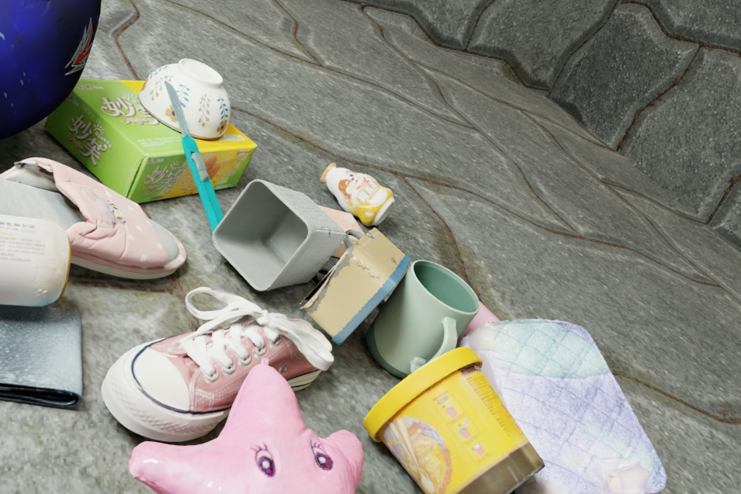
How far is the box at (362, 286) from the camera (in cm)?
73.0
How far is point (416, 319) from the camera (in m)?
0.698
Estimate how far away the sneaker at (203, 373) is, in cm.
58.7
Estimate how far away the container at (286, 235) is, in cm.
77.6
